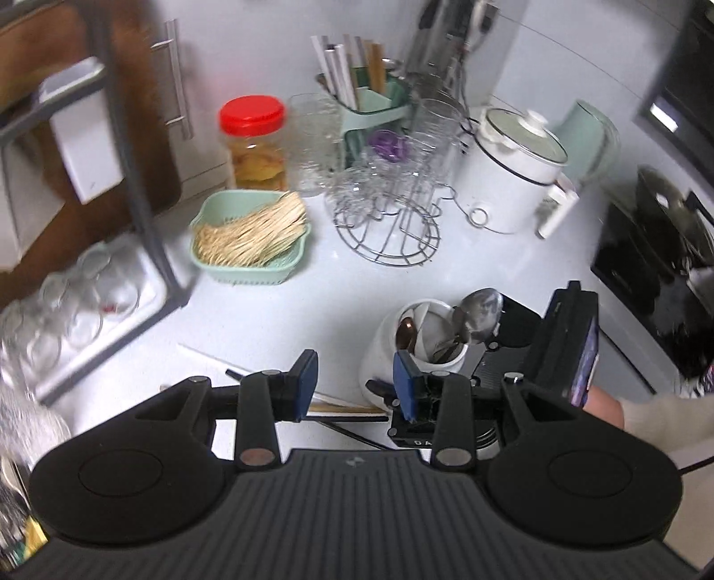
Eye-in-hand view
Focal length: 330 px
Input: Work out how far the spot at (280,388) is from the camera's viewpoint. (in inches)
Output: ~4.0 in
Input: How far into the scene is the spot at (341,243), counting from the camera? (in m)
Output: ~0.483 m
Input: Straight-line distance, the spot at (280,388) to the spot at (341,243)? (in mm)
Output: ~390 mm
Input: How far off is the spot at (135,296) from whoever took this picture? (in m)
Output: ~0.354 m
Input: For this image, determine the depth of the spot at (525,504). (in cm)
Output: ~4.3 cm
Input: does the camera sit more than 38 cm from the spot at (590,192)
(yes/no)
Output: Yes
